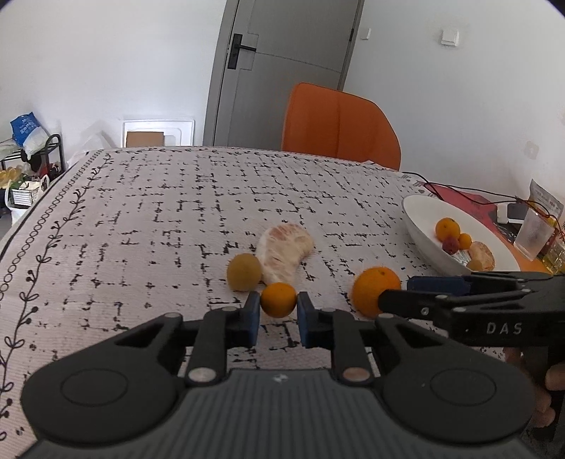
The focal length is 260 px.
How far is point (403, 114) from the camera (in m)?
1.151
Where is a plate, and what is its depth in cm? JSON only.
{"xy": [422, 211], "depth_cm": 35.2}
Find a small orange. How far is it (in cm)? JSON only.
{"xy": [373, 281], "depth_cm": 18.9}
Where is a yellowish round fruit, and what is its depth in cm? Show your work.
Pixel: (279, 295)
Edges: (278, 282), (278, 318)
Apparent size = 318 − 282 = 36 px
True size ≈ 2.1 cm
Depth = focal length × true size / apparent size = 260 × 2.1 / 36 = 15.2 cm
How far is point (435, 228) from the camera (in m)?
0.332
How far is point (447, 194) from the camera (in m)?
0.596
